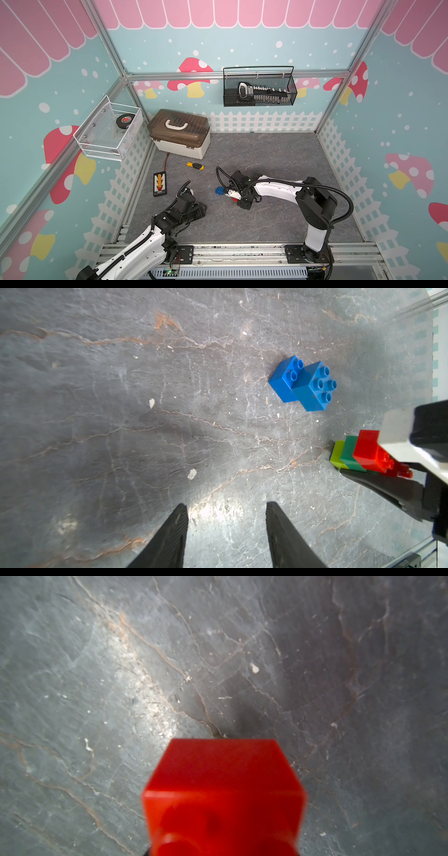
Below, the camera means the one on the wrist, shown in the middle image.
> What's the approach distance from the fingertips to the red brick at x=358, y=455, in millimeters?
73 mm
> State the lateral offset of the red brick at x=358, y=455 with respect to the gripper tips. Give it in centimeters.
right: 14.3 cm
